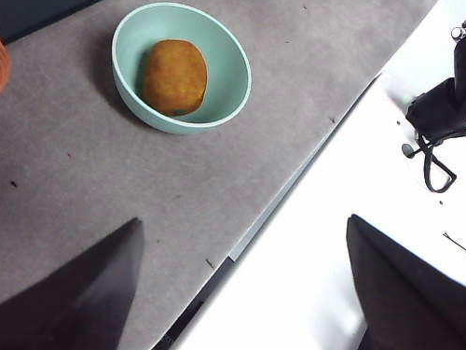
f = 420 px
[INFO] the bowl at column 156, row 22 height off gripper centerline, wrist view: Up by 25 millimeters
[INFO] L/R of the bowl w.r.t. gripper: Left
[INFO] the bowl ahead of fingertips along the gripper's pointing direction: 281 millimeters
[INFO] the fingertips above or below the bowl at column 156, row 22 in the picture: Below
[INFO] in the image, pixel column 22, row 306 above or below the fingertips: Below
